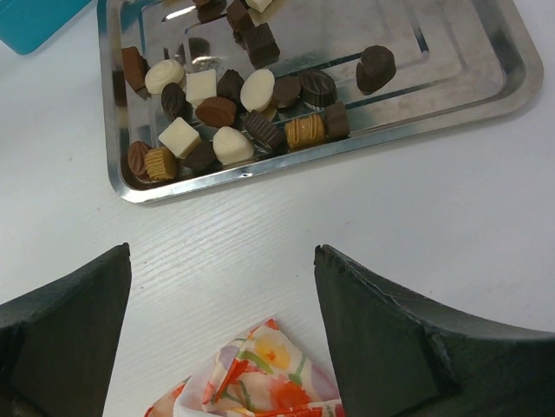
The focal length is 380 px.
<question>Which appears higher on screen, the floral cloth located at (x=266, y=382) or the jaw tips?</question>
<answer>the jaw tips</answer>
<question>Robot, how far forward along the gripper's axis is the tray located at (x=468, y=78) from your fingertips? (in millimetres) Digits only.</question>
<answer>180</answer>
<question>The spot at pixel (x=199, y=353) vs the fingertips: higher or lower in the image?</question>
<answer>lower</answer>
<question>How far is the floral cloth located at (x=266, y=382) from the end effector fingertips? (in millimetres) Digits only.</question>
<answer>152</answer>
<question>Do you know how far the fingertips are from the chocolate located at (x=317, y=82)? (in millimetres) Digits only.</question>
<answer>210</answer>
